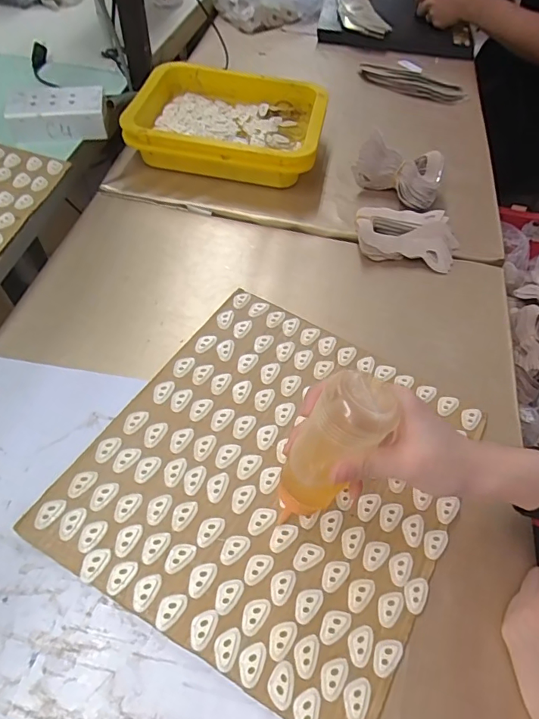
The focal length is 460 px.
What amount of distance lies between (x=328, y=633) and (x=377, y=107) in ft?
2.675

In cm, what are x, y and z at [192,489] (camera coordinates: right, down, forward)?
(-6.3, 10.7, 38.0)

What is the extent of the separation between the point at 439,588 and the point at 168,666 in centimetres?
20.4

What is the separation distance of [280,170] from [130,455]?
398 millimetres

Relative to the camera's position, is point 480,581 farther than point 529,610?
Yes

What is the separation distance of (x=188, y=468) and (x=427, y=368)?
10.00 inches

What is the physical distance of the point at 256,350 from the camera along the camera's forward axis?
1.523 feet

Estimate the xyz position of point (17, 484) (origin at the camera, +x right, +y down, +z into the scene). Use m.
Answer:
(-0.208, 0.103, 0.380)

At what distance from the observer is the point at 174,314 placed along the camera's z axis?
0.496 metres

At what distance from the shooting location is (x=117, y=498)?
370 millimetres

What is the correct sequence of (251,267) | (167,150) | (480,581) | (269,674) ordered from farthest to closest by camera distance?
(167,150), (251,267), (480,581), (269,674)

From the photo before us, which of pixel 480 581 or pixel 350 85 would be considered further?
pixel 350 85

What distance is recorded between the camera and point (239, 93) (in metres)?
0.698

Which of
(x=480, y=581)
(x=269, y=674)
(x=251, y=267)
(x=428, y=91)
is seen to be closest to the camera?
(x=269, y=674)

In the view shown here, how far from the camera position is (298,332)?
482 mm

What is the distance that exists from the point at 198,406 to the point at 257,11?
0.892 meters

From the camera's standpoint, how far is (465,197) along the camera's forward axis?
0.639 m

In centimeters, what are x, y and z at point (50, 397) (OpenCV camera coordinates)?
(-20.2, 3.5, 42.5)

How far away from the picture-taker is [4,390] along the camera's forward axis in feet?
1.390

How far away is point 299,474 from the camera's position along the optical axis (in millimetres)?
308

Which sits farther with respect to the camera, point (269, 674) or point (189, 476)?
point (189, 476)

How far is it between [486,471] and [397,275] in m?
0.287

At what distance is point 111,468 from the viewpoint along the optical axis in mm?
385
